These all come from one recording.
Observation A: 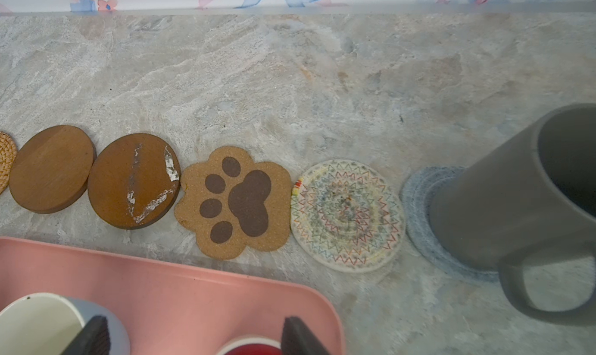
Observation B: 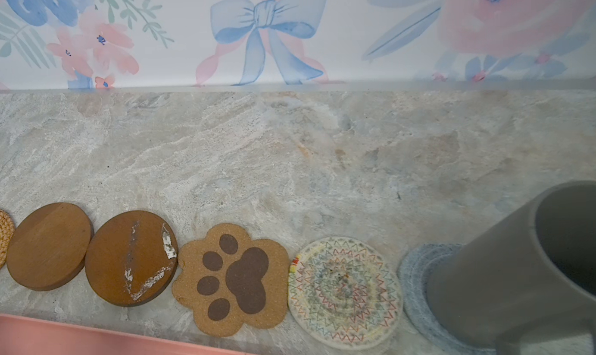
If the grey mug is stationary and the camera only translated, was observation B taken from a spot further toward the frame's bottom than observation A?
no
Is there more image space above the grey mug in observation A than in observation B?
no
